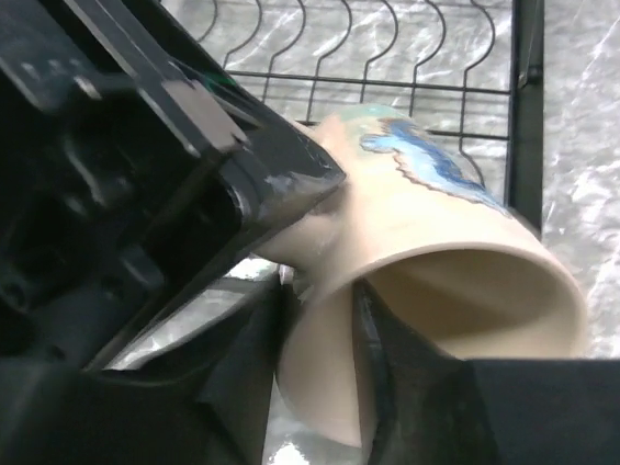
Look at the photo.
1. how far is it the surface at <450, 279> to the surface at <575, 451>
Roughly is fine. Tell me briefly.
That's roughly 140mm.
2. the depth at the surface at <462, 74>? Roughly is fine. Tell me briefly.
About 326mm from the camera.
3. Guess how far the surface at <324, 150> is from the lens. Roughly is fine. Tell me briefly.
The surface at <324, 150> sits about 131mm away.
4. Please report the distance between the lens and the surface at <224, 57>. Roughly is fine. Tell me briefly.
The camera is 354mm from the surface at <224, 57>.
5. Please give distance of the surface at <272, 256> from the surface at <462, 74>. Roughly is fine. Tell me briefly.
About 277mm.
6. please estimate depth for the surface at <575, 451>
Roughly is fine. Tell me briefly.
About 28mm.
7. If I'm looking through this camera, how far away is the surface at <450, 279>? Roughly is fine. Tell me briefly.
The camera is 163mm from the surface at <450, 279>.
8. What's the depth of the surface at <272, 256> in this frame? Roughly is fine. Tell me briefly.
I'd say 117mm.
